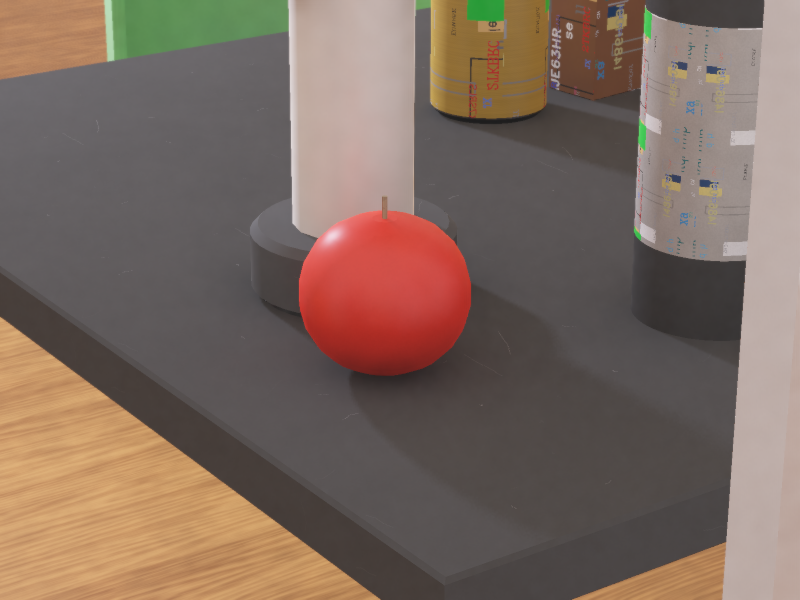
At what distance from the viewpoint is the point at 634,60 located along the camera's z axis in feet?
4.400

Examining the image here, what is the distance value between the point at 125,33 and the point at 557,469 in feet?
6.696

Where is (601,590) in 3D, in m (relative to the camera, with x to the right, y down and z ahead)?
(0.209, 0.301, 2.118)

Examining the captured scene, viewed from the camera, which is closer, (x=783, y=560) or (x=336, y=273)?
(x=783, y=560)

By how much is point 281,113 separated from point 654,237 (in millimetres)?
403

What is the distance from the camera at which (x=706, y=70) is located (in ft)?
2.995

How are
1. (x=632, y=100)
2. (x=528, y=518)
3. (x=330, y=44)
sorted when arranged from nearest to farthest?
(x=528, y=518) → (x=330, y=44) → (x=632, y=100)

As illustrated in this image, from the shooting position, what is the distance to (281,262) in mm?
976

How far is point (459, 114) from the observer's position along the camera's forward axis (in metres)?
1.278

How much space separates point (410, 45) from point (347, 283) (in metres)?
0.142

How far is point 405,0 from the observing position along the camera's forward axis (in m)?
0.952

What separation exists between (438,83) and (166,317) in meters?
0.360

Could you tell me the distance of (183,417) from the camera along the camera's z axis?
2.963 feet

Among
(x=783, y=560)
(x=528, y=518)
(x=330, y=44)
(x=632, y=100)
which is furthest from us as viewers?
(x=632, y=100)

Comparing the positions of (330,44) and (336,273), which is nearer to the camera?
(336,273)

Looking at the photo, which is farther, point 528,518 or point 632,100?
point 632,100

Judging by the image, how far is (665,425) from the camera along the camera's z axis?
2.867 ft

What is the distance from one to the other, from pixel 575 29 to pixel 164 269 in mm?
397

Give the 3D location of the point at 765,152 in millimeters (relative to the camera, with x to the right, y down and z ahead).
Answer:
(98, -40, 549)

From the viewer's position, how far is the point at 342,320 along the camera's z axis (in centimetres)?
88.7

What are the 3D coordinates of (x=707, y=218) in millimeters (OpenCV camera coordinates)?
(141, -37, 938)

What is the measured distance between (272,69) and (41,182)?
269 mm

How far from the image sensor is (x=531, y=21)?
125.9 cm
